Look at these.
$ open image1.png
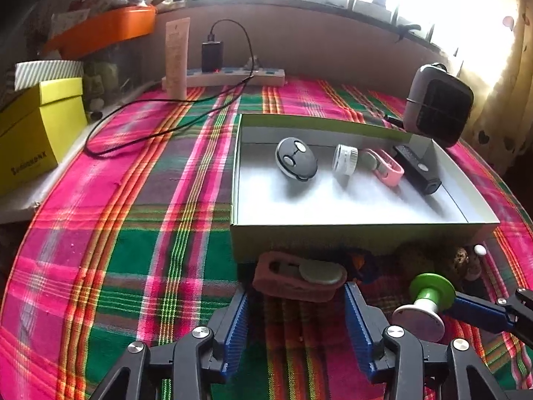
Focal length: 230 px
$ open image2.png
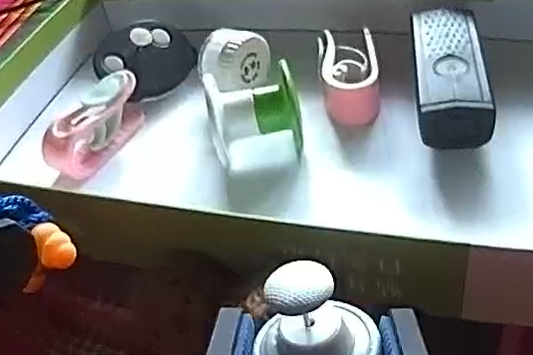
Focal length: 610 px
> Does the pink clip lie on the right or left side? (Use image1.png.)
right
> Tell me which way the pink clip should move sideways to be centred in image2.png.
right
